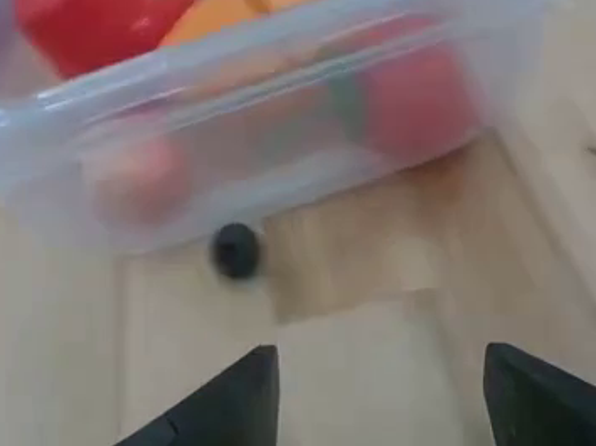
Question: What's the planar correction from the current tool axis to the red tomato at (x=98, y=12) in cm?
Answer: left 8.3cm; up 7.1cm

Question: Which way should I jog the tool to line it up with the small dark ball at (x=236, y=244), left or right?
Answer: left

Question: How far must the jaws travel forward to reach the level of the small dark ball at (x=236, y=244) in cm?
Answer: about 5.3cm

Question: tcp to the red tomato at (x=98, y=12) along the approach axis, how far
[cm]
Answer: about 8.9cm

